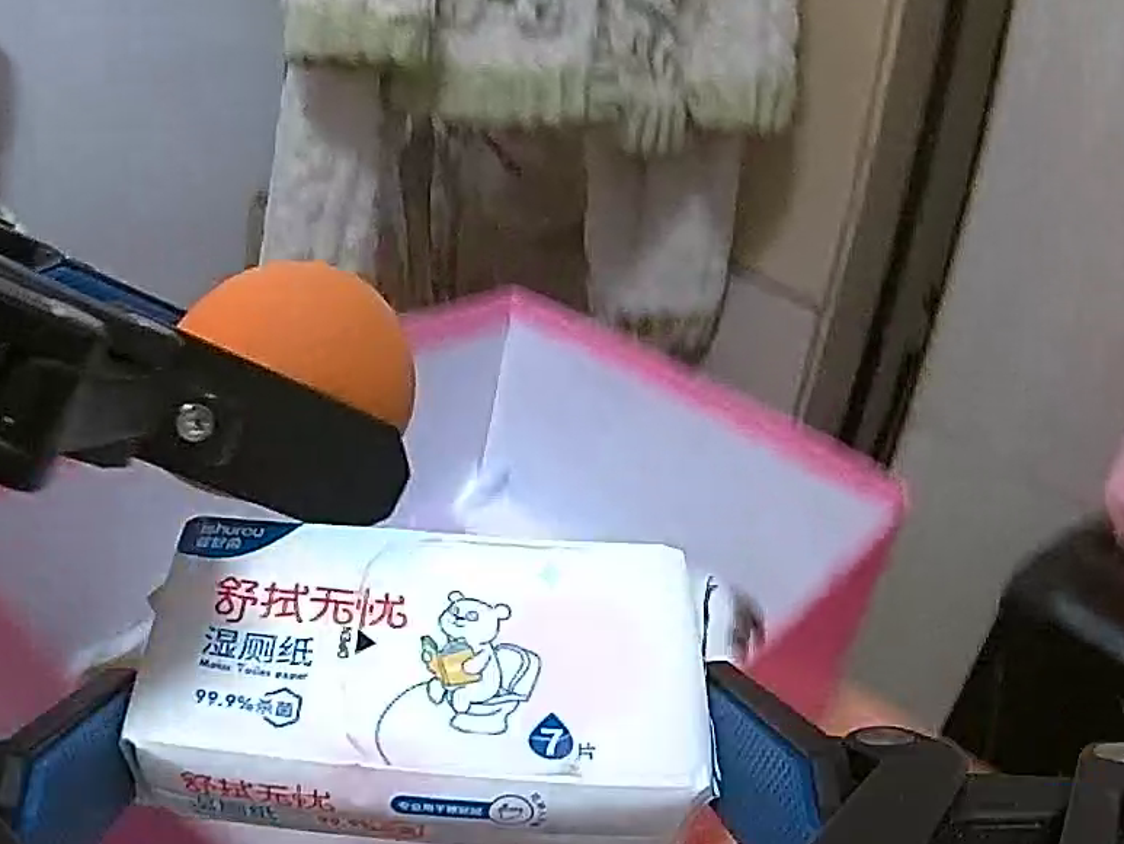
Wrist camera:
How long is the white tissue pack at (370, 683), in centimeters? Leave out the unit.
6.9
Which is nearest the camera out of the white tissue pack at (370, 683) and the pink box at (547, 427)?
white tissue pack
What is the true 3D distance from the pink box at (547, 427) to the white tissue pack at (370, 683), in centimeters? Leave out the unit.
36.5
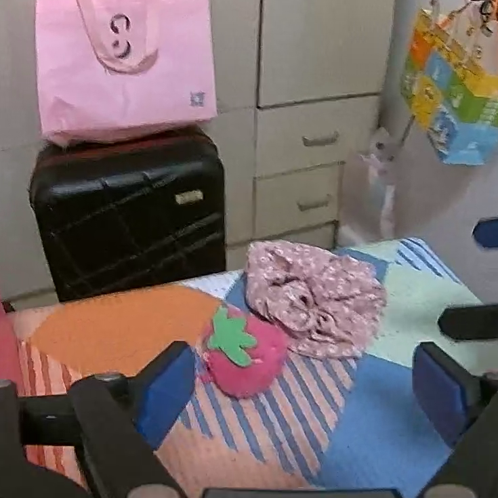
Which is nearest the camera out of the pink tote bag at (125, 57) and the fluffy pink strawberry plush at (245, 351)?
fluffy pink strawberry plush
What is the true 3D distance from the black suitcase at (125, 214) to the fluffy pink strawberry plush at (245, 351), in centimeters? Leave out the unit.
57.6
